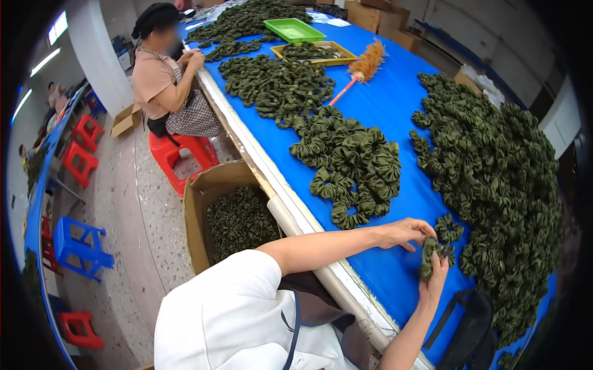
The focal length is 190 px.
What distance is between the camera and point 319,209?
452 mm

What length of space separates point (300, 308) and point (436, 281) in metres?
0.305

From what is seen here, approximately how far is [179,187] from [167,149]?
0.402 m

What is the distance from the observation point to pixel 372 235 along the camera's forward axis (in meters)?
0.345

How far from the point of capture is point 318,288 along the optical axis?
510 millimetres

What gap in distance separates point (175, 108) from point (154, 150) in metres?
0.333

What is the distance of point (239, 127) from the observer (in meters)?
0.577

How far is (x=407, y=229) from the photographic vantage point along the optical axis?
34.0 centimetres

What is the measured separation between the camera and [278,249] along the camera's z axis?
349 millimetres

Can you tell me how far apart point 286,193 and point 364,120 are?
0.381 metres

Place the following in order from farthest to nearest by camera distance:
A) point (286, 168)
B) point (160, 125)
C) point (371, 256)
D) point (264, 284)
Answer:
point (160, 125), point (286, 168), point (371, 256), point (264, 284)

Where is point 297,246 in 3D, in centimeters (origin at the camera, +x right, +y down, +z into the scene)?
(0.0, 12.4, 34.8)

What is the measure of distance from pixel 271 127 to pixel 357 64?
539mm

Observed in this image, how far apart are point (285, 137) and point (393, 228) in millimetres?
390

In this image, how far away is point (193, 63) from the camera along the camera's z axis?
0.709 m

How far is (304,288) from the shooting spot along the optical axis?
0.475m

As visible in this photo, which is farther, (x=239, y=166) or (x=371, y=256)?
(x=239, y=166)

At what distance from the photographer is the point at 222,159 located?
1.444m

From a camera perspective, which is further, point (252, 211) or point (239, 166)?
point (252, 211)

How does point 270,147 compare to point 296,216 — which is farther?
point 270,147

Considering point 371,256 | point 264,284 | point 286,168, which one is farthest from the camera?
point 286,168

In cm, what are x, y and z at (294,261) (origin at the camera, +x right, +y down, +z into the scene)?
(-0.7, 15.6, 34.7)

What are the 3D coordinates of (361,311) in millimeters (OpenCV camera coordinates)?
(143, 292, 333)
